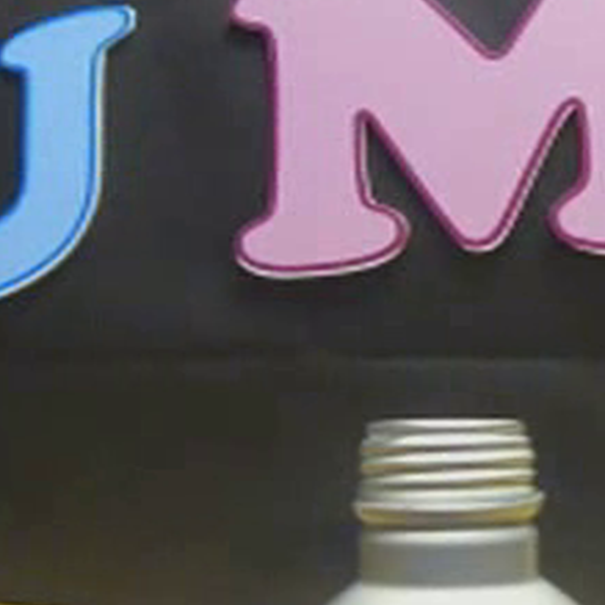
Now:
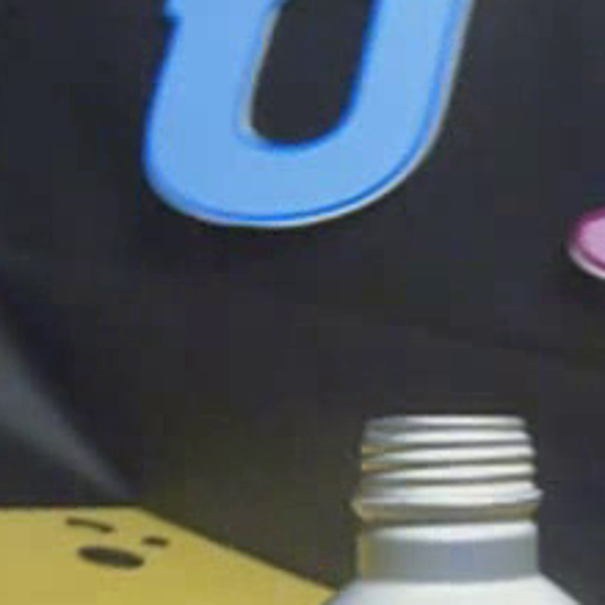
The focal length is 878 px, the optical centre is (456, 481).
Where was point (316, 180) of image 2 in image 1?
[9, 252]
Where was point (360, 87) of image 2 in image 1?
[27, 161]
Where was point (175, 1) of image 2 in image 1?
out of view
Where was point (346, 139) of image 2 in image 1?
[26, 210]
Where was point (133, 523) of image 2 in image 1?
out of view
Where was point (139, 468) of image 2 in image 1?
out of view
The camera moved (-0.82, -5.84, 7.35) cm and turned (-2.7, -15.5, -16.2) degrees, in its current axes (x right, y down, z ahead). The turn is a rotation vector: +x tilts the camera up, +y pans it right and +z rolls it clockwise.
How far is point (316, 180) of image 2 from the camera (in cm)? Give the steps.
Same point in image 1: (9, 252)
Lens distortion: too large to triangulate
Estimated depth ≈ 57.0 cm
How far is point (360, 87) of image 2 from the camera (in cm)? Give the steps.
Same point in image 1: (27, 161)
Lens distortion: too large to triangulate
Estimated depth ≈ 54.3 cm
